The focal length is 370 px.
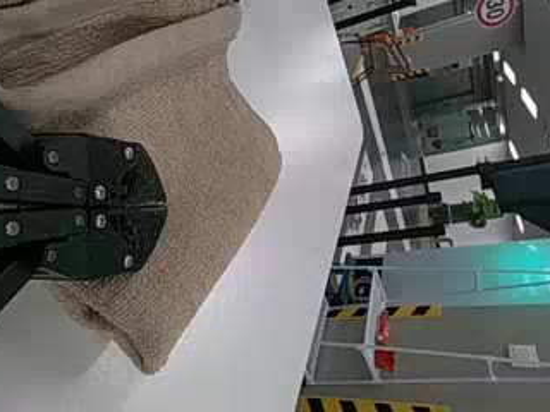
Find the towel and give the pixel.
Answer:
(213, 162)

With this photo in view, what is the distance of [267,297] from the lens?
1.188 feet

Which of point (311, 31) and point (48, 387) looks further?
point (311, 31)

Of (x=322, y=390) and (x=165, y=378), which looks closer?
(x=165, y=378)

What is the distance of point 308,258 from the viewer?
46.2 cm

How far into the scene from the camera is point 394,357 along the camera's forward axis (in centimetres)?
187.1

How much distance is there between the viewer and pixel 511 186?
186.0cm

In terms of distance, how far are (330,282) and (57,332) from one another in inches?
105.67

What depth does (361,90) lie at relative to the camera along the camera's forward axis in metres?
5.10

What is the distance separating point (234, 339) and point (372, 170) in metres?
4.84

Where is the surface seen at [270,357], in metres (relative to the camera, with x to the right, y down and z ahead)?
(-0.004, 0.142, 0.349)

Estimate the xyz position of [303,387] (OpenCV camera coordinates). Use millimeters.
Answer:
(164, 1042, 2134)

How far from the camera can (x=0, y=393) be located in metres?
0.16

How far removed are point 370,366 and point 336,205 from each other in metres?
1.54

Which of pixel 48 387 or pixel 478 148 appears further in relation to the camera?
pixel 478 148

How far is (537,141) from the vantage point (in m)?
7.45

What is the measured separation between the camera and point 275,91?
45.2 cm

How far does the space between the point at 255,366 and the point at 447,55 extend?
8884 millimetres
